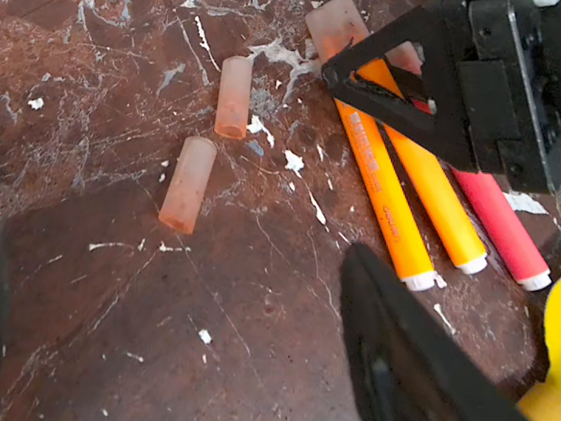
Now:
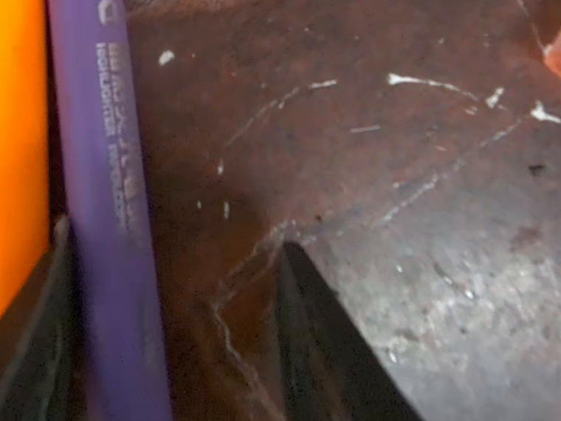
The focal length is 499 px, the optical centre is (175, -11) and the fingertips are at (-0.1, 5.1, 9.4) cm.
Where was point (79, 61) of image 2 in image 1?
out of view
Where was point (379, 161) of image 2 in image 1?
[87, 295]
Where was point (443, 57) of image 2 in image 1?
[114, 229]
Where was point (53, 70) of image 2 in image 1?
out of view
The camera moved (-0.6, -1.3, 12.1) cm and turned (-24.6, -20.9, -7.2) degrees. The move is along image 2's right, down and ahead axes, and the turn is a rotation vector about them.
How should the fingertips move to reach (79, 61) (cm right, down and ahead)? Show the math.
In image 1: out of view, so can't triangulate
Estimated depth ≈ 9.5 cm
Right of the camera = (x - centre x) * depth / focal length = (79 - 175) * 9.5 / 499 = -1.8 cm
Down from the camera = (y - centre y) * depth / focal length = (61 - (-11)) * 9.5 / 499 = 1.4 cm
Offset = (right, down, depth) - fingertips = (-1.8, 1.4, 9.5) - (-0.1, 5.1, 9.4) = (-1.7, -3.7, 0.1) cm
Would the fingertips close on that exact spot? no
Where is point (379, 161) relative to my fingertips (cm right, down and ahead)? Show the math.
In image 1: (87, 295)
Lens distortion: small
Corrected for the turn = (87, 295) rotated by (24.6, 20.9, 7.2) degrees = (253, 47)
Disparity in x = 253 - 379 = -126 px
Pixels from centre = 253 - 175 = 78 px
Depth = (focal length * move right - pixels from centre * move ahead) / disparity = (499 * (-0.6) - 78 * 12.1) / (-126) = (-299.4 - 943.8) / (-126) = -1243.2 / (-126) = 9.9 cm
Right of the camera ≈ 4.0 cm
Down from the camera ≈ 3.2 cm
Offset = (right, down, depth) - fingertips = (4.0, 3.2, 9.9) - (-0.1, 5.1, 9.4) = (4.1, -1.9, 0.5) cm
Would the fingertips close on that exact spot? maybe
